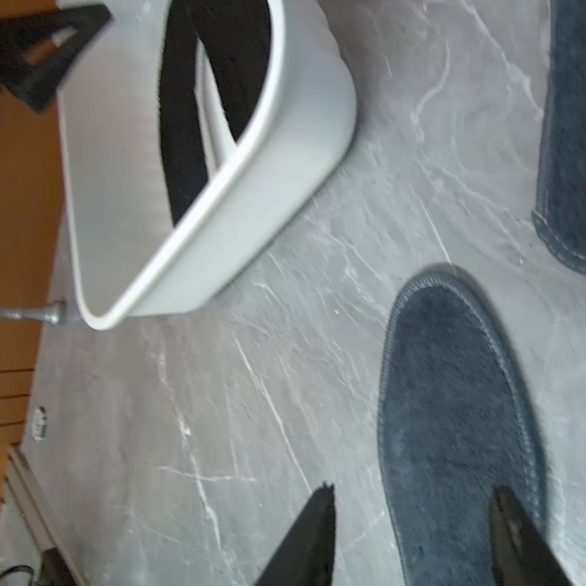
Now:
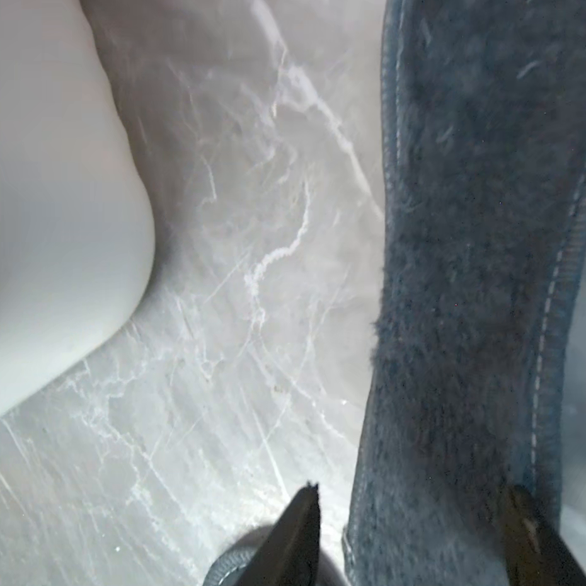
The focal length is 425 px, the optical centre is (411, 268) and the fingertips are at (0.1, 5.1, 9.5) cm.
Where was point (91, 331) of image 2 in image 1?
[324, 155]
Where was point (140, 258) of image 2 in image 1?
[349, 115]
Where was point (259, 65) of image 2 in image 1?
out of view
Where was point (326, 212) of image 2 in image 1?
[460, 56]
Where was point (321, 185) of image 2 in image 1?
[456, 41]
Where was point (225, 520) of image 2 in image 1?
[402, 272]
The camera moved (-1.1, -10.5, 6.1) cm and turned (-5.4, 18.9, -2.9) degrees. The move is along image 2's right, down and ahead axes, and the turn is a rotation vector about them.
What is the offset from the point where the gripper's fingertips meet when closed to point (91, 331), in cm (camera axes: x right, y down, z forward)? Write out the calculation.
Match in image 1: (324, 155)
Lens distortion: small
With the camera's turn undone = (324, 155) rotated by (5.4, -18.9, 2.9) degrees = (163, 83)
Shift in y = 83 − 331 = -248 px
Pixels from centre = 83 − 268 = -185 px
Depth = (focal length × move down − pixels from centre × move ahead) ÷ shift = (425 × (-10.5) − (-185) × 6.1) ÷ (-248) = (-4462.5 − (-1128.5)) ÷ (-248) = -3334 ÷ (-248) = 13.4 cm
Right of the camera ≈ -10.1 cm
Down from the camera ≈ 1.8 cm
Offset = (right, down, depth) − fingertips = (-10.1, 1.8, 13.4) − (0.1, 5.1, 9.5) = (-10.2, -3.3, 3.9) cm
Between the fingers? no
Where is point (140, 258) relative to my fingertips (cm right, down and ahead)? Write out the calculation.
Match in image 1: (349, 115)
Lens distortion: small, but non-square pixels can throw off triangulation
Depth ≈ 14.8 cm
Right of the camera = (x − centre x) × depth ÷ focal length = (140 − 411) × 14.8 ÷ 425 = -9.4 cm
Down from the camera = (y − centre y) × depth ÷ focal length = (258 − 268) × 14.8 ÷ 425 = -0.3 cm
Offset = (right, down, depth) − fingertips = (-9.4, -0.3, 14.8) − (0.1, 5.1, 9.5) = (-9.5, -5.4, 5.3) cm
Between the fingers? no
